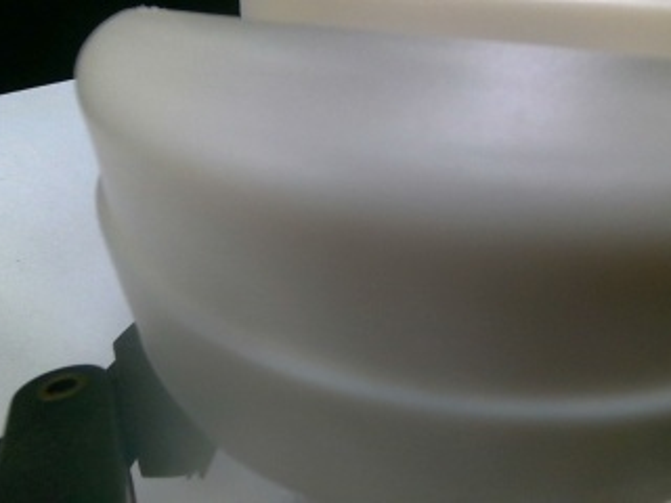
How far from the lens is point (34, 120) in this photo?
1.069 ft

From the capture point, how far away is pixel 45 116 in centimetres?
33.3

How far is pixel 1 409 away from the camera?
151 mm

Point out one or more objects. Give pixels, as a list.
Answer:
- rounded white container wall [458, 233]

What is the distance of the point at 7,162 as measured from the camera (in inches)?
10.94

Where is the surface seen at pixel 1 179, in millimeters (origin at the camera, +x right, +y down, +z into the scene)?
(-181, -39, 264)

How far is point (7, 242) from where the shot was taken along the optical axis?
8.61 inches

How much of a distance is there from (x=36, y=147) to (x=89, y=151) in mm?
34

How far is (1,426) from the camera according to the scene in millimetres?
147

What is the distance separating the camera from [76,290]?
7.62 inches

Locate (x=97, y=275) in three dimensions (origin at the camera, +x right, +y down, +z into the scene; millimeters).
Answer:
(-99, 10, 200)

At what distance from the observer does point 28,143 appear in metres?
0.297
